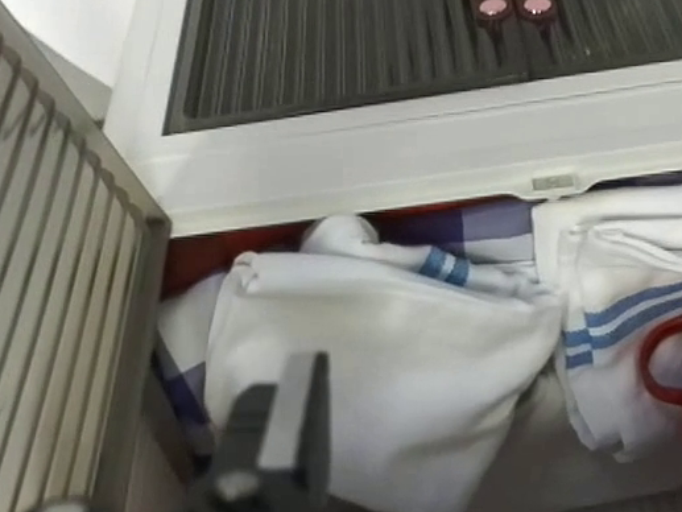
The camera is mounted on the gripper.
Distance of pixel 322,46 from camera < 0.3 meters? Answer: No.
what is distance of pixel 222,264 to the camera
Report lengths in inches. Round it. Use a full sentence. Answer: Seen from the camera, pixel 222,264 lies at a depth of 20 inches.
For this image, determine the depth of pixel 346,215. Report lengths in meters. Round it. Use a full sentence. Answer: Pixel 346,215 appears at a camera distance of 0.46 meters.
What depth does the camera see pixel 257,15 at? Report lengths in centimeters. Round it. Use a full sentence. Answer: The z-distance from the camera to pixel 257,15 is 56 centimeters.
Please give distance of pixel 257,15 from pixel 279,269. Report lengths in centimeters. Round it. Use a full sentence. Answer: From pixel 257,15 to pixel 279,269 it is 18 centimeters.
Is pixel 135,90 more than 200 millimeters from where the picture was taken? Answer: Yes.
